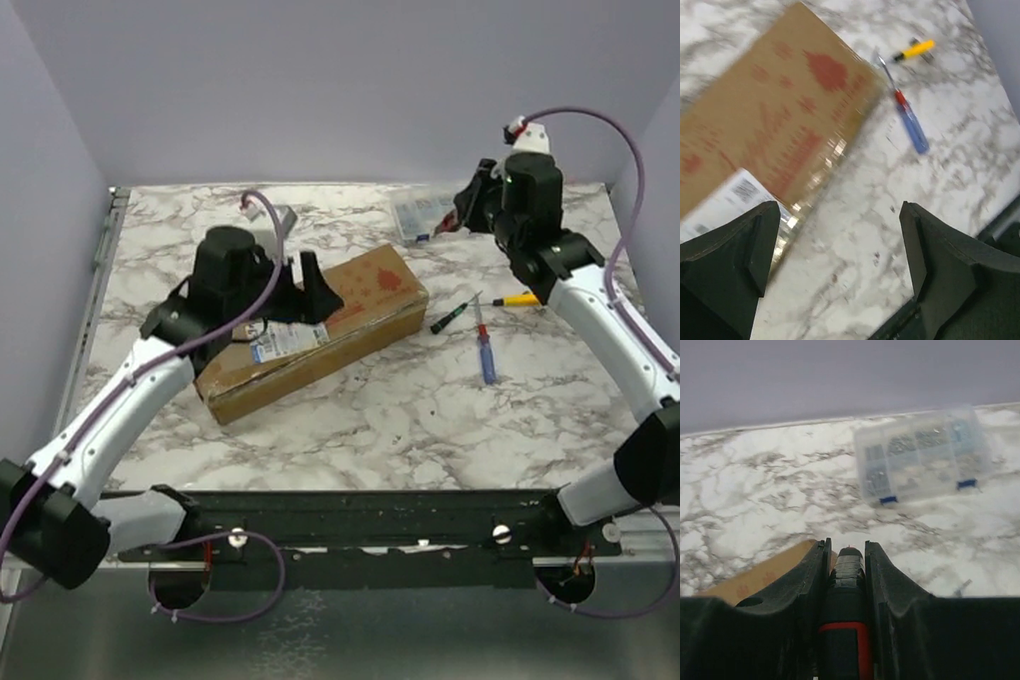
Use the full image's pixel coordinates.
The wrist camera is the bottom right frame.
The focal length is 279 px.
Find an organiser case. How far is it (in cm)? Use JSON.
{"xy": [920, 457], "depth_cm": 43.5}
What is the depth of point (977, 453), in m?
0.415
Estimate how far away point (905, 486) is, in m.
0.424
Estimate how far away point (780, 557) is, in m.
0.337
